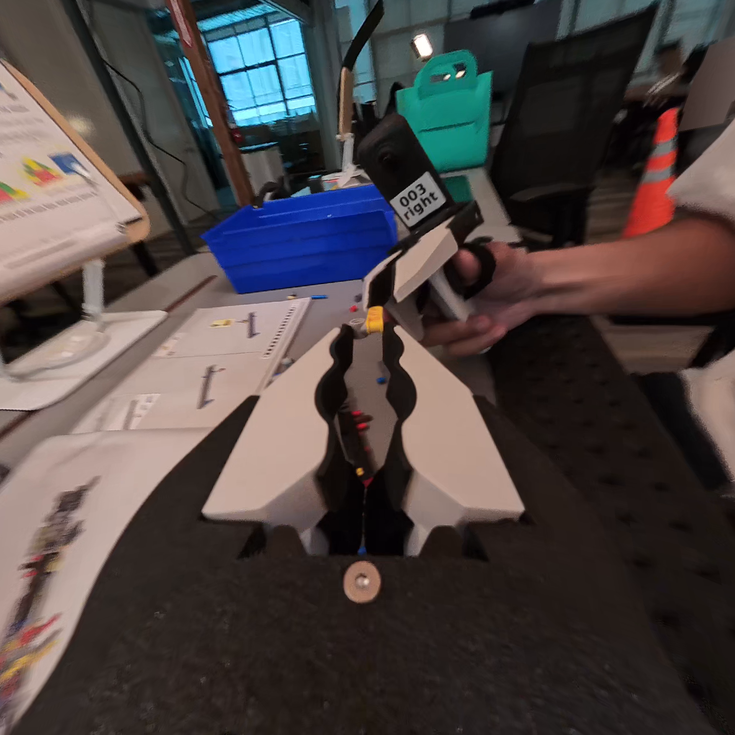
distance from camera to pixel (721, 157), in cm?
approximately 27.0 cm
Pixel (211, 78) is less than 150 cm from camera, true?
no
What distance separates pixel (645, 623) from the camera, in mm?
approximately 49 mm
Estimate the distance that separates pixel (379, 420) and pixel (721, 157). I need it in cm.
approximately 37.6 cm
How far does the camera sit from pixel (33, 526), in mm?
approximately 227 mm
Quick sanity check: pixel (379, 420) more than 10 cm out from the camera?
yes
